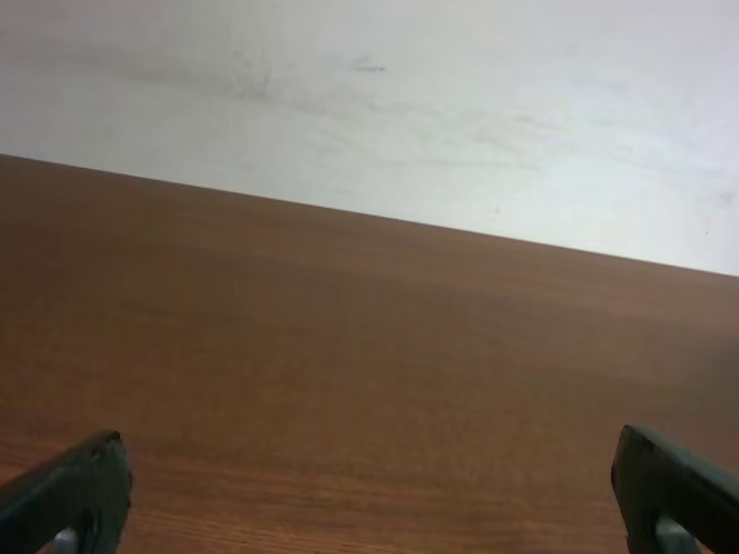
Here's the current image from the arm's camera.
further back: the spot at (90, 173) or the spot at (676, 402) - the spot at (90, 173)
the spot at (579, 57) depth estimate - 21 inches
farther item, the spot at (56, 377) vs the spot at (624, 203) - the spot at (624, 203)
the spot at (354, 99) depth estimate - 22 inches
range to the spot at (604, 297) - 21 inches
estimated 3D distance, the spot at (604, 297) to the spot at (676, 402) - 6 inches
